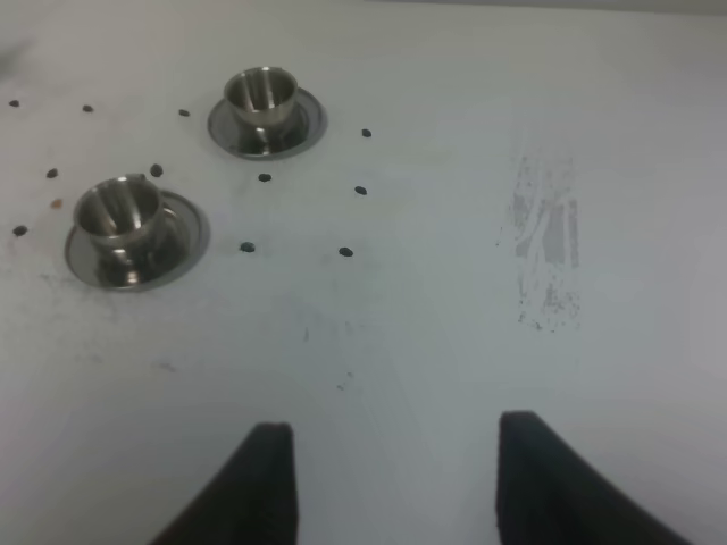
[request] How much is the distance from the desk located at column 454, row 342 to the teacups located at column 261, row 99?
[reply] 26.5 centimeters
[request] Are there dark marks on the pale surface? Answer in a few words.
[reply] Yes, there are several.
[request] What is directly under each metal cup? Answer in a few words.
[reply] A round metal saucer
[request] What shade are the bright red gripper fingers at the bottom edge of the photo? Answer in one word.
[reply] Black
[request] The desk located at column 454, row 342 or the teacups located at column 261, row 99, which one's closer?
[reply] the desk
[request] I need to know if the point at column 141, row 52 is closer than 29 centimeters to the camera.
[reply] no
